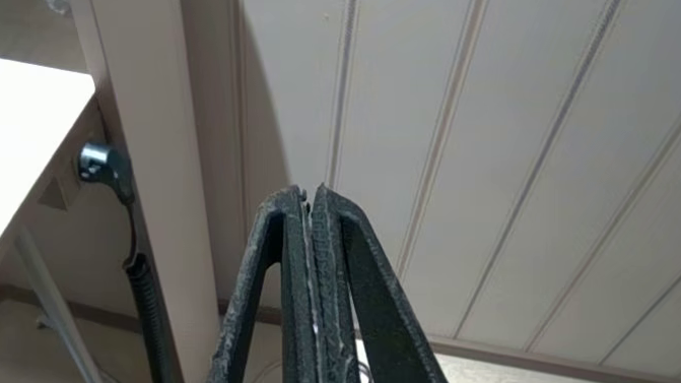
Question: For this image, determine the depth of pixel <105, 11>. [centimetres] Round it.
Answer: 47 cm.

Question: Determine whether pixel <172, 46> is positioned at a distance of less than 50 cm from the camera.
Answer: No.

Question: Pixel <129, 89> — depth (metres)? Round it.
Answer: 0.54 m.

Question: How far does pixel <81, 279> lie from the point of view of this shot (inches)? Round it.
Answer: 45 in.

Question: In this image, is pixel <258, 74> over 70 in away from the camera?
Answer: No.

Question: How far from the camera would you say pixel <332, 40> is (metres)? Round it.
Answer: 0.74 m.

